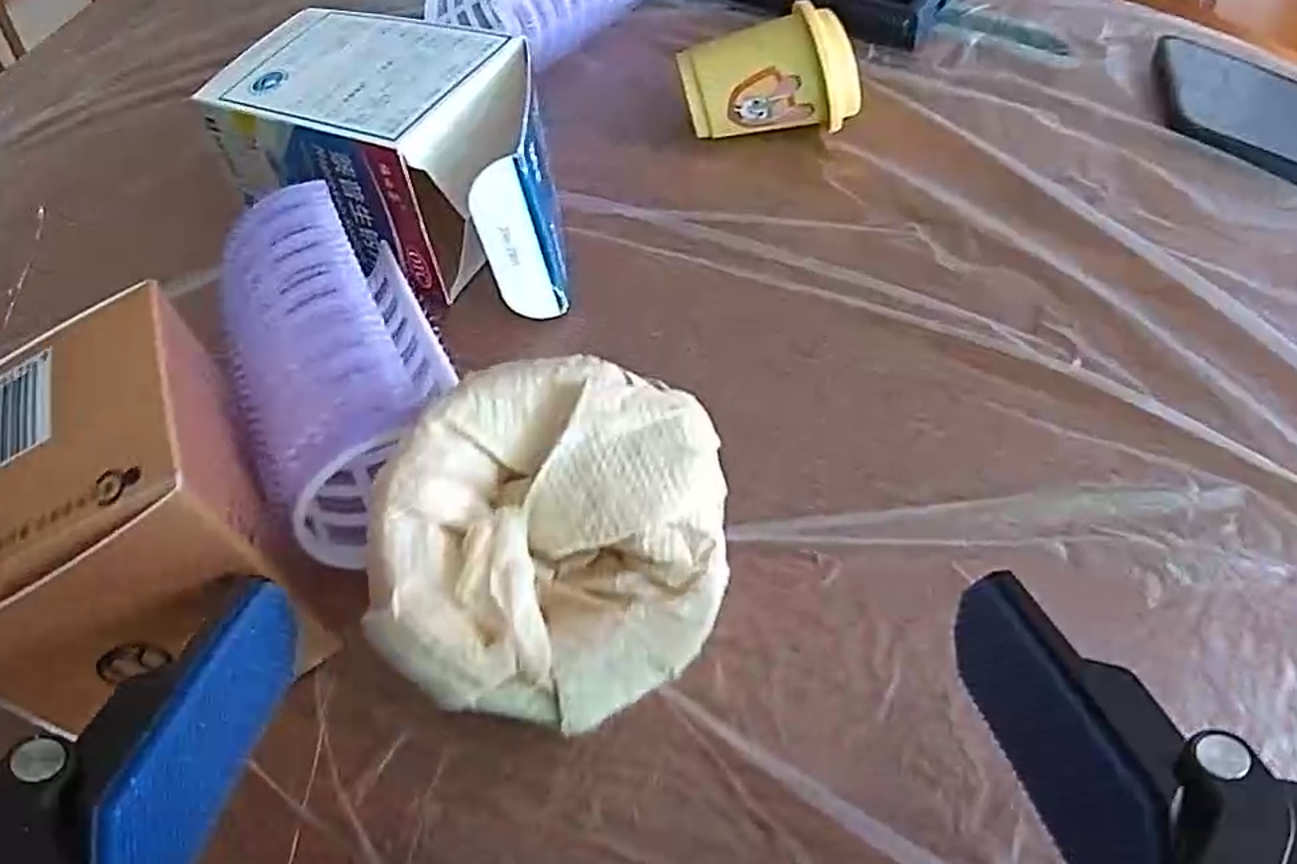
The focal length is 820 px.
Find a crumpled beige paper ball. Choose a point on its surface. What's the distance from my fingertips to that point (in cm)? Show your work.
Where the fingertips would meet: pixel (639, 588), depth ≈ 12.9 cm
Crumpled beige paper ball: pixel (553, 534), depth ≈ 11.1 cm
Forward = object depth − fingertip depth = 11.1 − 12.9 = -1.8 cm
Right of the fingertips ≈ -1.2 cm
Down from the fingertips ≈ -1.3 cm
Straight-line distance = √(forward² + right² + down²) = √((-1.8)² + (-1.2)² + (-1.3)²) = 2.5 cm
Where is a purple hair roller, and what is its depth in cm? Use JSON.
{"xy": [333, 360], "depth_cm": 12.3}
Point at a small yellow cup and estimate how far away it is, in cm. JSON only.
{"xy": [773, 87], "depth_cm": 19.5}
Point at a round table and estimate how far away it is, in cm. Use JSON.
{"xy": [1073, 400], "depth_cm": 15.1}
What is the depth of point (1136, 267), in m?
0.173
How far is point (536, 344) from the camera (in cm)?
17.1
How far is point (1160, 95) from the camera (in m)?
0.220
